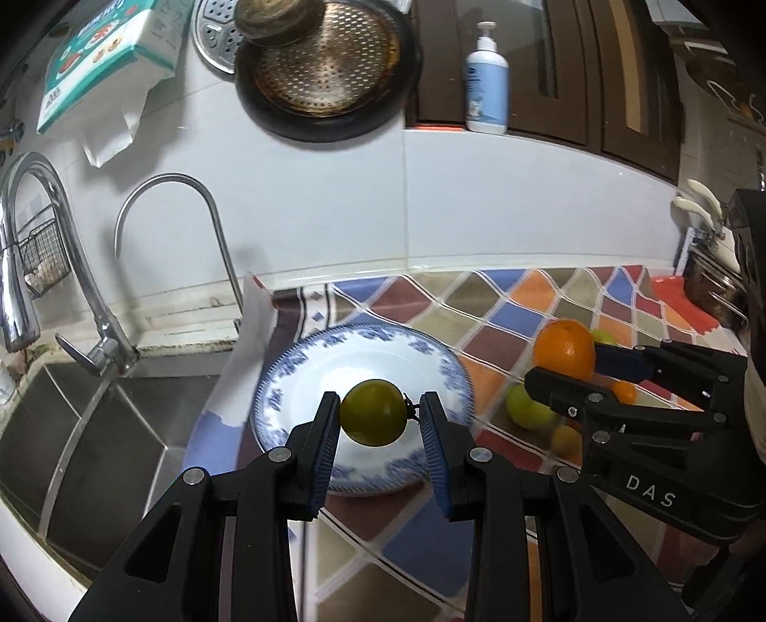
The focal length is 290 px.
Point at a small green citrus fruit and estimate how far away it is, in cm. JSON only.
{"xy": [373, 418], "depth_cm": 10.7}
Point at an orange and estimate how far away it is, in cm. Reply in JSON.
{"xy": [564, 347], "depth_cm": 13.5}
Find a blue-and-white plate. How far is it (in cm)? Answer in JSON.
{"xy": [431, 354], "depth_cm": 32.7}
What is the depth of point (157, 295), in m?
0.409
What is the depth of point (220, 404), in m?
0.272
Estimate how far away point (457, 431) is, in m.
0.089
